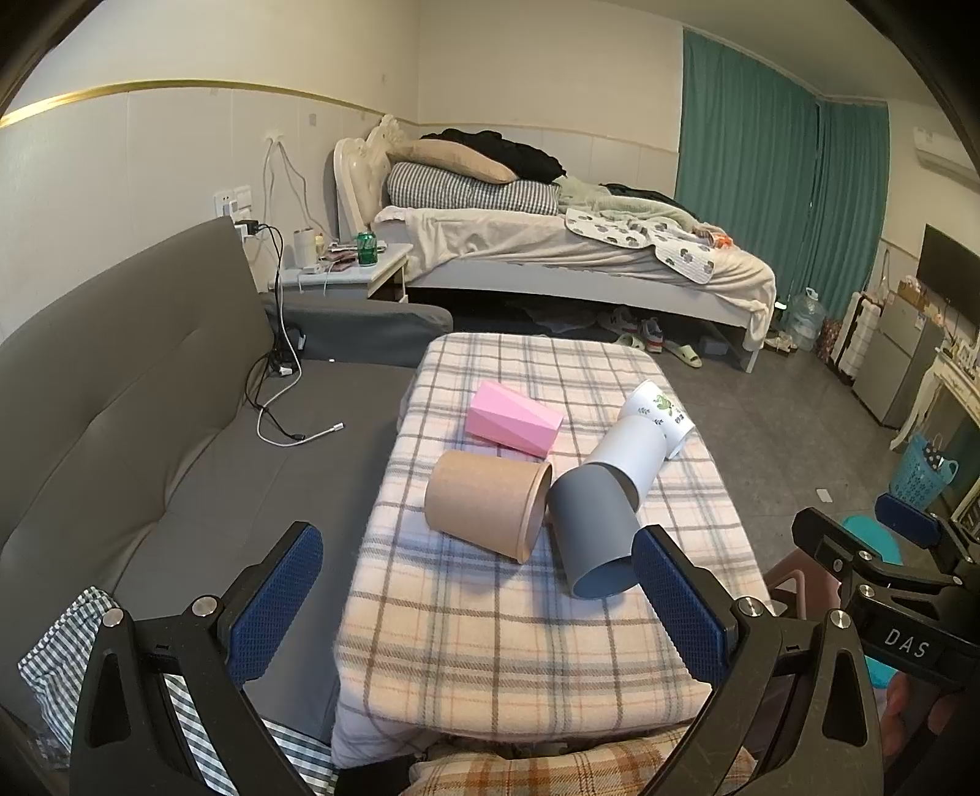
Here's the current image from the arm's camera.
If the image were wrongly displayed as its mirror image, which way would one look from the white leaf-print cup at column 662, row 414 to find the tan cup at column 484, row 503, right or left? Return JSON.
Answer: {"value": "right"}
Viewing this photo on a small screen that starts at the top and scrolls down, which of the dark grey cup at column 591, row 539 or the white leaf-print cup at column 662, row 414 comes into view last? Return JSON.
Answer: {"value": "the dark grey cup"}
If the image were flipped horizontally, which would be further left, the pink faceted cup at column 512, row 420 or the white leaf-print cup at column 662, row 414? Return JSON.
Answer: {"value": "the white leaf-print cup"}
